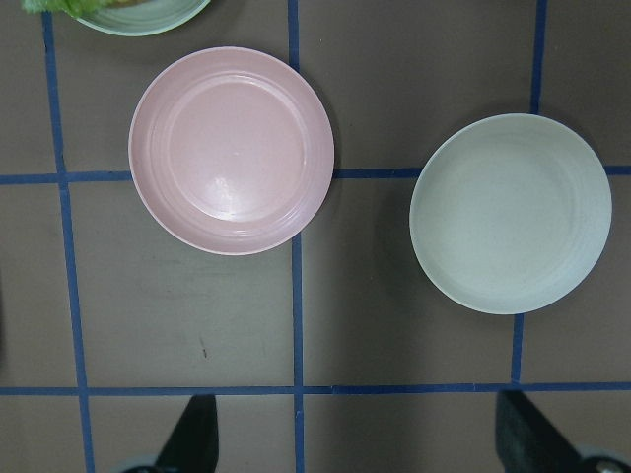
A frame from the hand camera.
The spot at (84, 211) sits 19.0 inches from the camera.
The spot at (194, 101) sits 18.0 inches from the camera.
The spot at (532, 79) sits 18.1 inches from the camera.
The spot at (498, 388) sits 20.2 inches from the camera.
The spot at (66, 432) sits 20.6 inches from the camera.
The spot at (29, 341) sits 19.9 inches from the camera.
